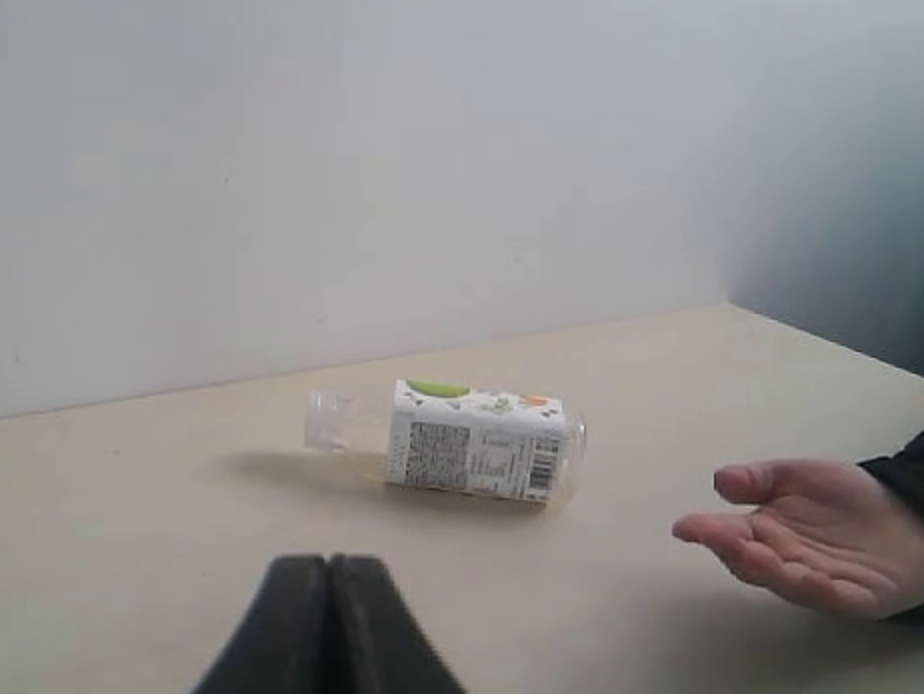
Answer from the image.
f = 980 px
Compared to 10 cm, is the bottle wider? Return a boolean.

False

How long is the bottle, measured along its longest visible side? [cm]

18.3 cm

